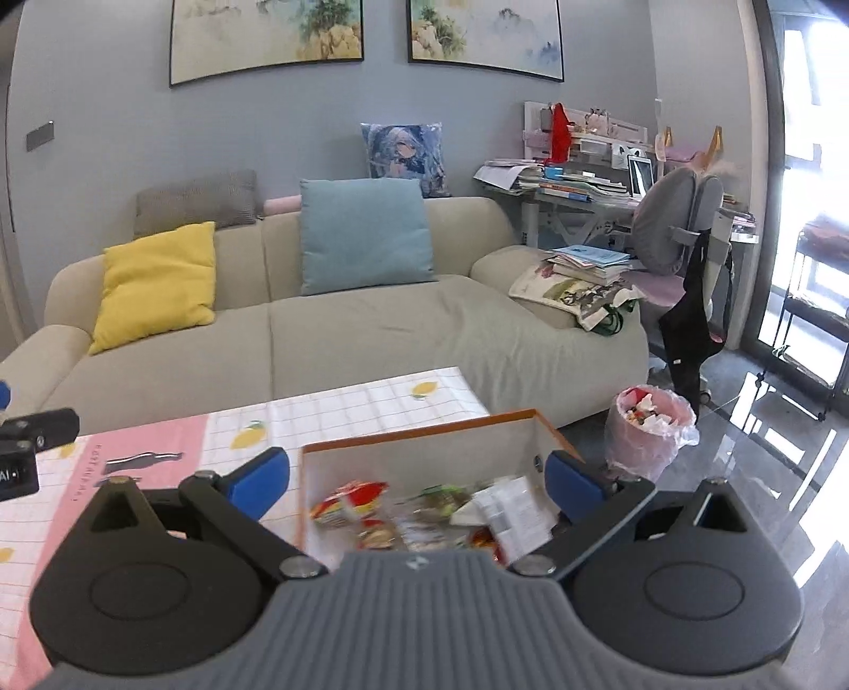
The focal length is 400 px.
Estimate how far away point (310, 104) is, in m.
1.283
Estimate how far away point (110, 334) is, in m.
0.943
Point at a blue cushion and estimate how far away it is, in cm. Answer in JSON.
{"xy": [364, 231], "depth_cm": 126.4}
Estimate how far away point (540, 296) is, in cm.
113.8
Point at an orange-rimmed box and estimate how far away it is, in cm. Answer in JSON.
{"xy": [461, 454], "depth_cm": 49.1}
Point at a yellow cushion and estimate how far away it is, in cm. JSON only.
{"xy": [160, 278], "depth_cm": 104.5}
